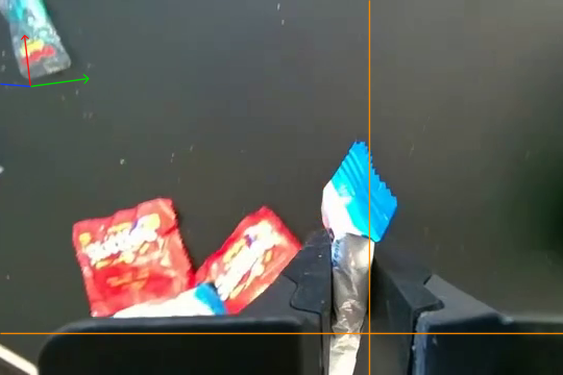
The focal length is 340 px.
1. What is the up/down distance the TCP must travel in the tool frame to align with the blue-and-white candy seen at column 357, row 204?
2 cm up
